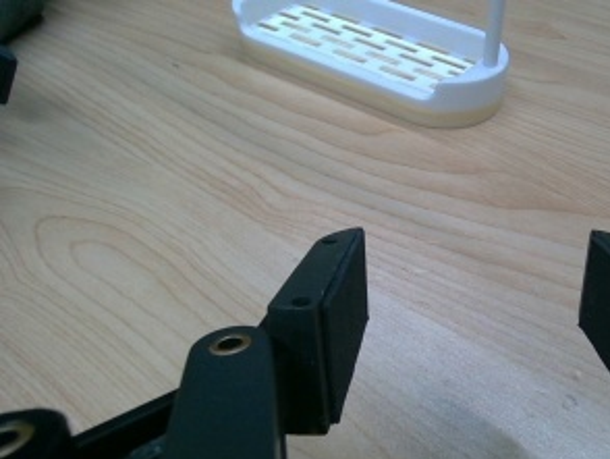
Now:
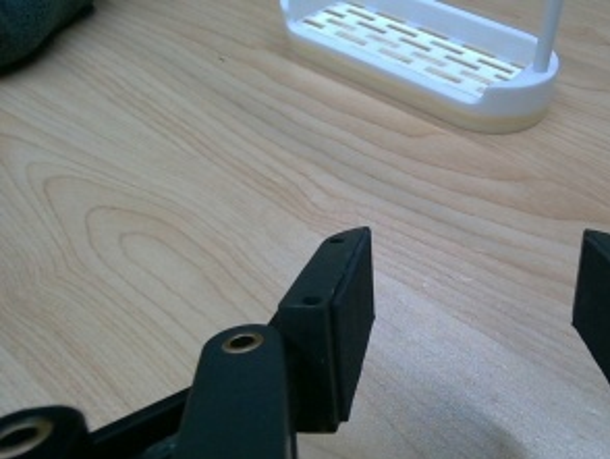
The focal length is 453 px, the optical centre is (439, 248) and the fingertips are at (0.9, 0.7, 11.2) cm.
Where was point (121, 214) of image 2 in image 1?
[71, 223]
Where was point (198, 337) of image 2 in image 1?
[152, 341]
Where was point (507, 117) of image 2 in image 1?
[461, 112]
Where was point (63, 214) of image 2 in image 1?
[11, 226]
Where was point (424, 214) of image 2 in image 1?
[378, 210]
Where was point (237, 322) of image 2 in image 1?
[210, 325]
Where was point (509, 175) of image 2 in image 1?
[463, 168]
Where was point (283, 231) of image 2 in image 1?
[238, 232]
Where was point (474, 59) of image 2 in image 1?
[427, 56]
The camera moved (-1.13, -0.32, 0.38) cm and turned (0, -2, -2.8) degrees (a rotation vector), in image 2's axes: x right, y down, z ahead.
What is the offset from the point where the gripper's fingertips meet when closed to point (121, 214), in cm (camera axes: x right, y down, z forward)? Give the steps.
Same point in image 1: (71, 223)
Lens distortion: small
Without the rotation = (71, 223) rotated by (0, 2, 2.8) degrees = (98, 207)
Disparity in x = 98 - 121 = -23 px
Pixels from centre = 98 - 439 = -341 px
Depth = (focal length * move right - pixels from centre * move ahead) / disparity = (453 * (-1.13) - (-341) * 0.38) / (-23) = (-511.89 - (-129.58)) / (-23) = -382.31 / (-23) = 16.6 cm
Right of the camera: about -11.8 cm
Down from the camera: about -1.3 cm
From the fingertips = (right, down, depth) - fingertips = (-11.8, -1.3, 16.6) - (0.9, 0.7, 11.2) = (-12.7, -2.0, 5.4) cm
Is that point where the fingertips would close? no
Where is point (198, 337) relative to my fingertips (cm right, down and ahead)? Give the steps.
Same point in image 1: (152, 341)
Lens distortion: small
Without the rotation = (152, 341) rotated by (0, 2, 2.8) degrees = (170, 326)
Disparity in x = 170 - 198 = -28 px
Pixels from centre = 170 - 439 = -269 px
Depth = (focal length * move right - pixels from centre * move ahead) / disparity = (453 * (-1.13) - (-269) * 0.38) / (-28) = (-511.89 - (-102.22)) / (-28) = -409.67 / (-28) = 14.6 cm
Right of the camera = (x - centre x) * depth / focal length = (198 - 439) * 14.6 / 453 = -7.8 cm
Down from the camera = (y - centre y) * depth / focal length = (337 - 248) * 14.6 / 453 = 2.9 cm
From the fingertips = (right, down, depth) - fingertips = (-7.8, 2.9, 14.6) - (0.9, 0.7, 11.2) = (-8.7, 2.2, 3.4) cm
Is that point where the fingertips would close? no
